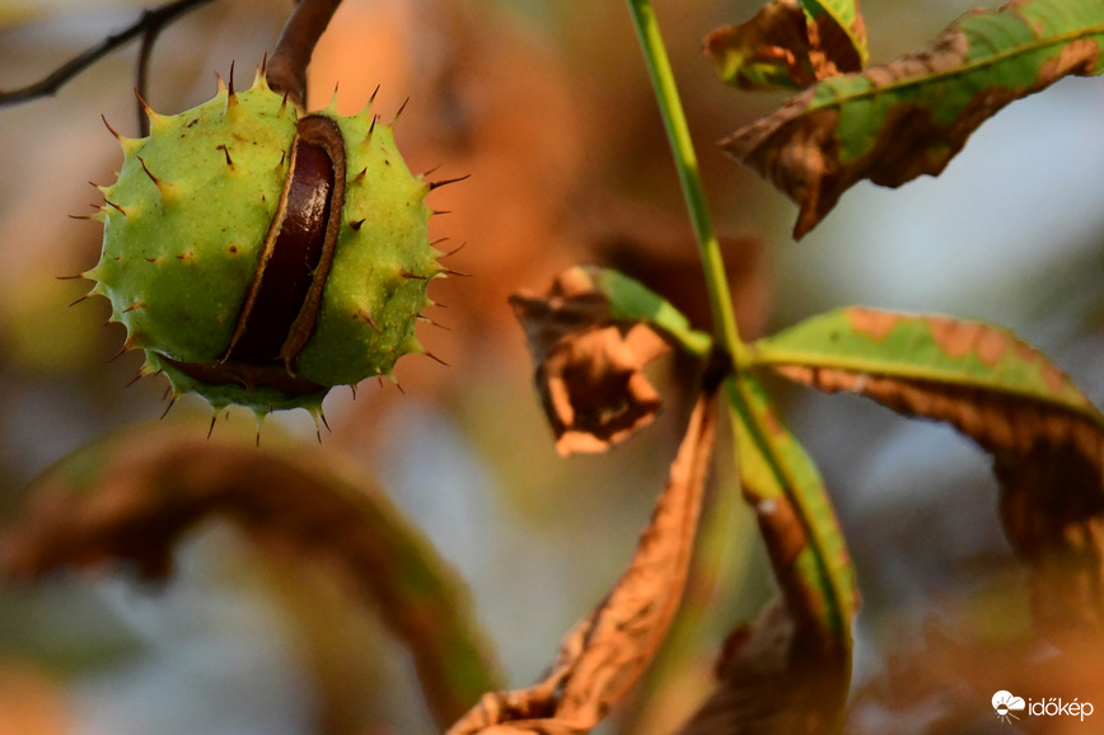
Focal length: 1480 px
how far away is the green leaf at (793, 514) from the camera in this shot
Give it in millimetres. ~243 mm
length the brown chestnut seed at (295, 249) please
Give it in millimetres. ~35 mm
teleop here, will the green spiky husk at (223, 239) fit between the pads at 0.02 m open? no
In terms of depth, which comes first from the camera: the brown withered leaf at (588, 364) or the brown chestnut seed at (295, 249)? the brown chestnut seed
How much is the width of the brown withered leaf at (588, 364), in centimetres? ~2.2 cm
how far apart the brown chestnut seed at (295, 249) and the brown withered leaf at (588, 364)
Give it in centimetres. ~6.3 cm
